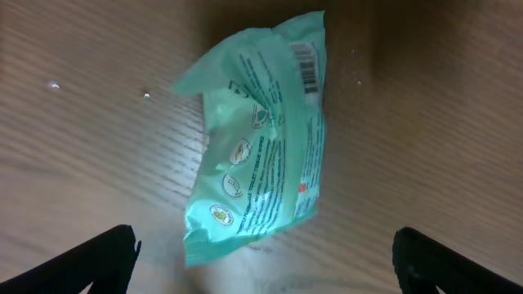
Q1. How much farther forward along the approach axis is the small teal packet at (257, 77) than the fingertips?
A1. Around 1.6 inches.

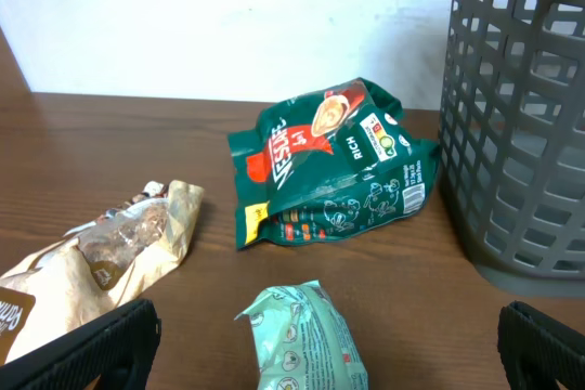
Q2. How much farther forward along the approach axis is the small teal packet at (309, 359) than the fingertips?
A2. Around 2.7 inches.

